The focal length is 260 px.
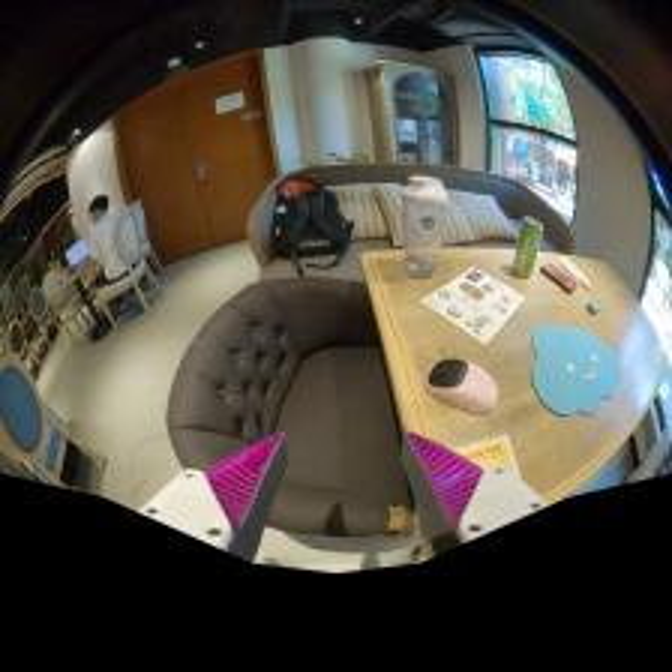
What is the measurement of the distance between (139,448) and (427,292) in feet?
5.112

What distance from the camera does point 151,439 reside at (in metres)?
1.081

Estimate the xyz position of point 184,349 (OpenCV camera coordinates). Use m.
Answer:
(-1.042, 0.096, 1.585)

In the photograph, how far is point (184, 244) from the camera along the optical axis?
270.0cm

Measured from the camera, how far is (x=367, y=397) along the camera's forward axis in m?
0.663

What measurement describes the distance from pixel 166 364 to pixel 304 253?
1.209 meters

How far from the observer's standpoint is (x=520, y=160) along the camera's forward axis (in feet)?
4.736

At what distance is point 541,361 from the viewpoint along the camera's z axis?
1.122 ft

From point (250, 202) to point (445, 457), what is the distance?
3.141 metres

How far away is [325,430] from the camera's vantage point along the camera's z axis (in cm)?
61.1

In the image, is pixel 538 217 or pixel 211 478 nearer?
pixel 211 478

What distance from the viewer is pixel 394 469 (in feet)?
1.705

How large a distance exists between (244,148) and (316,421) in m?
2.876

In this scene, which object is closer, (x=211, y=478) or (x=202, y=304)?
(x=211, y=478)

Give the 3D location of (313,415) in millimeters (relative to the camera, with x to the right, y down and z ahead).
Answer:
(-58, 203, 645)

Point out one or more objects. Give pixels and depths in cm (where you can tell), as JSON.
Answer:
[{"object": "light wooden tabletop", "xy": [451, 337], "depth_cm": 41.2}, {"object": "wooden table", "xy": [505, 355], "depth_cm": 36.7}, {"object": "pink mouse", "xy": [460, 385], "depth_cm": 30.7}, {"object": "round light-blue mat", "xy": [574, 370]}, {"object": "grey tufted sofa", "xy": [301, 376], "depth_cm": 73.8}]

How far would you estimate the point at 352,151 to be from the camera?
7.502ft

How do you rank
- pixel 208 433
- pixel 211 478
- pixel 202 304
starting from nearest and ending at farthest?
1. pixel 211 478
2. pixel 208 433
3. pixel 202 304
